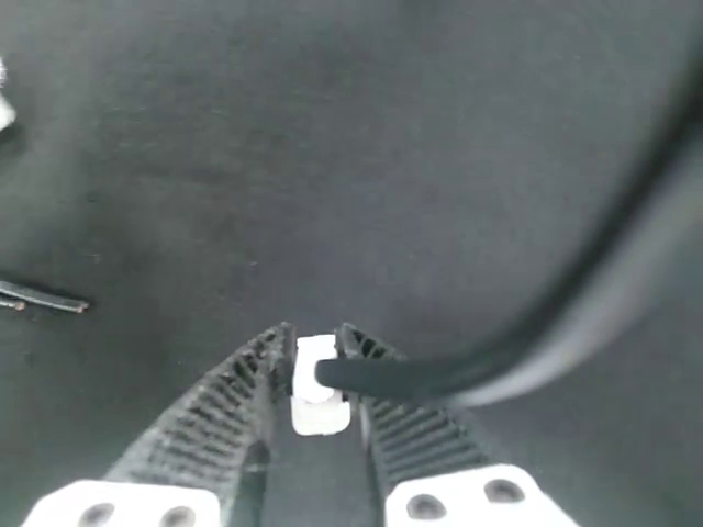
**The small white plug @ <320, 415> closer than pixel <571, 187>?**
Yes

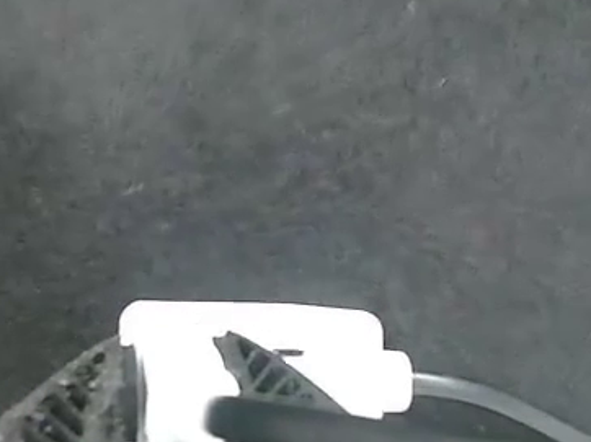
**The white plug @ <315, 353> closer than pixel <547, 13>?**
Yes

